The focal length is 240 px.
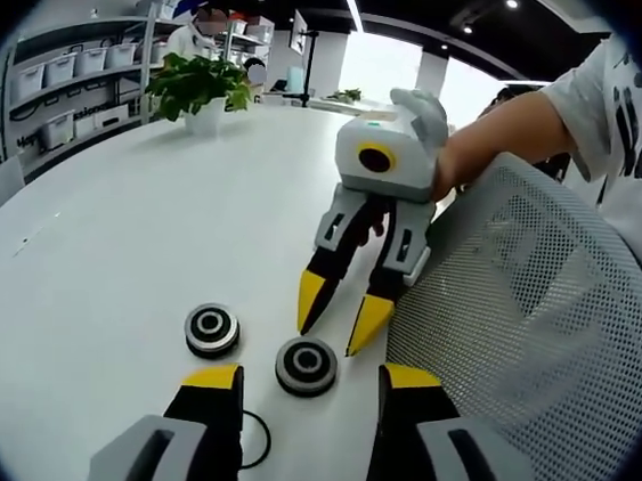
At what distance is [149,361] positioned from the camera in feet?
0.44

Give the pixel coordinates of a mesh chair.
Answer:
[530, 321]

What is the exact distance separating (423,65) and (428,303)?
5.65 meters

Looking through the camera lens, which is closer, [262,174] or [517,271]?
[517,271]

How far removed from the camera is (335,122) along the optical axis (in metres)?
1.15

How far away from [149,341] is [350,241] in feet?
0.63

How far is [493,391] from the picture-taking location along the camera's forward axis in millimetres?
110

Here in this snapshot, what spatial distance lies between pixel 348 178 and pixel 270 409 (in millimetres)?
184

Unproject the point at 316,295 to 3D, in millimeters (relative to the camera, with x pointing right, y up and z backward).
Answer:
(-4, -42, -180)

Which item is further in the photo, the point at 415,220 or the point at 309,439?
the point at 415,220

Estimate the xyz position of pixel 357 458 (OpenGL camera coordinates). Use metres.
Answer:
(0.024, -0.141, -0.108)

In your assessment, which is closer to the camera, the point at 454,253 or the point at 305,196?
the point at 454,253

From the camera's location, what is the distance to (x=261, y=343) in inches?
6.79

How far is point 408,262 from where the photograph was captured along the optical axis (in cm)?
16.5

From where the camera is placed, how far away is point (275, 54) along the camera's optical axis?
13.411 feet

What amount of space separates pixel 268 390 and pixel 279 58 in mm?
5782

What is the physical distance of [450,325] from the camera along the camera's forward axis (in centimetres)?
17.8

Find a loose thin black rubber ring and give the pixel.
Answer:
[253,438]

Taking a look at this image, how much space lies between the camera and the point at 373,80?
167.14 inches
